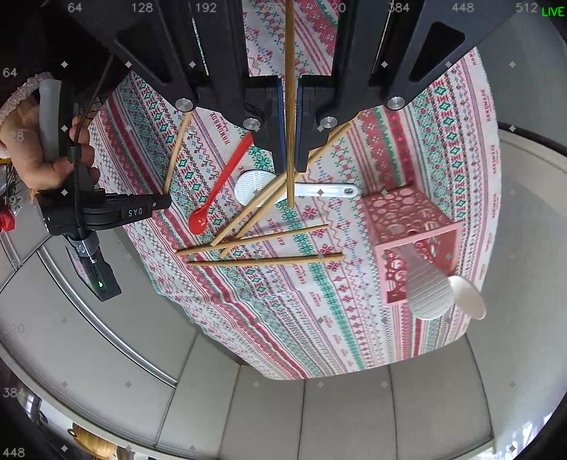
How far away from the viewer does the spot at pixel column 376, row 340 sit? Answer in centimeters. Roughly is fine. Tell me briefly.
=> I'd estimate 39 cm.
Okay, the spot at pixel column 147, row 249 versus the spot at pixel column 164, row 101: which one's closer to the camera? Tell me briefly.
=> The spot at pixel column 164, row 101, I think.
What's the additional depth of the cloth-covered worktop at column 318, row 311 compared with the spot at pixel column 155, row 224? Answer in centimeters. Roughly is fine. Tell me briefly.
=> Around 6 cm, I think.
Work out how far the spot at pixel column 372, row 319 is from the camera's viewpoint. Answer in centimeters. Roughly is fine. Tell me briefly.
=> The spot at pixel column 372, row 319 sits about 36 cm away.
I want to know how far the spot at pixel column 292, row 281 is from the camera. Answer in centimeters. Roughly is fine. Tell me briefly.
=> 31 cm from the camera.
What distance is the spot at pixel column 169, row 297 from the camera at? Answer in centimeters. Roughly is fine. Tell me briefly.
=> Estimated at 38 cm.
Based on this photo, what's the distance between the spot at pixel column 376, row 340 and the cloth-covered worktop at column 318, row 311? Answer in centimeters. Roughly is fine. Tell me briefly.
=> That's roughly 18 cm.
